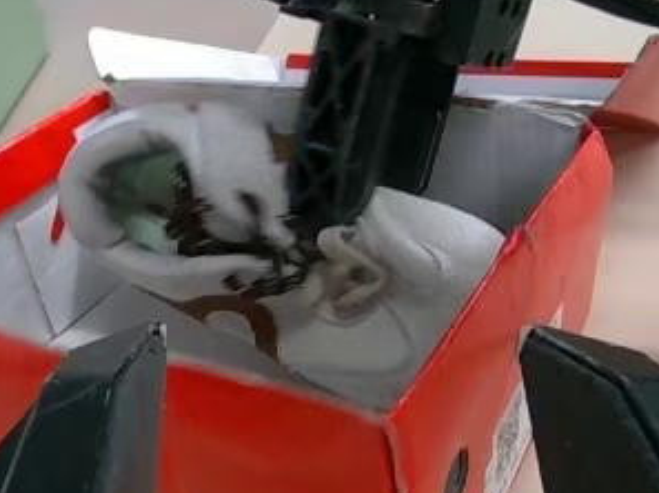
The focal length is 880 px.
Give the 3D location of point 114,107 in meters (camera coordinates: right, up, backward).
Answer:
(-0.086, 0.055, -0.347)

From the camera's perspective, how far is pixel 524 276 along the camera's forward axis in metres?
0.22

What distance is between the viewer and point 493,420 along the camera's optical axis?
21.7cm

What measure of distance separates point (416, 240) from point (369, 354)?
0.146 feet

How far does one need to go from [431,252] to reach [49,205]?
17.3 cm

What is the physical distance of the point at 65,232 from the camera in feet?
1.12

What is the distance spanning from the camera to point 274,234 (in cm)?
25.5

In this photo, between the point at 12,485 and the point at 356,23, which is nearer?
the point at 12,485

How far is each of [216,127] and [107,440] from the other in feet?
0.67

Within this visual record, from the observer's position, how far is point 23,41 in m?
0.58

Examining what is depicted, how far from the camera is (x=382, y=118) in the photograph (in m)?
0.22

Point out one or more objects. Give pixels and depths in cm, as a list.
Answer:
- whitish shoe (196,200): 27.1 cm

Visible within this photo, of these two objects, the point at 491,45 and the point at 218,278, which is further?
the point at 218,278

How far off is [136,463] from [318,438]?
0.316ft

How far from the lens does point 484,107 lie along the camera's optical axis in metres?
0.28

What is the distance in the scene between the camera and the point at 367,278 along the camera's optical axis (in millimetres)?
245

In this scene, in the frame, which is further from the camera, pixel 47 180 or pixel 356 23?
pixel 47 180

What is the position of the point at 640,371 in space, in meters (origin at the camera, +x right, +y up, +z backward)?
(0.028, -0.012, -0.081)
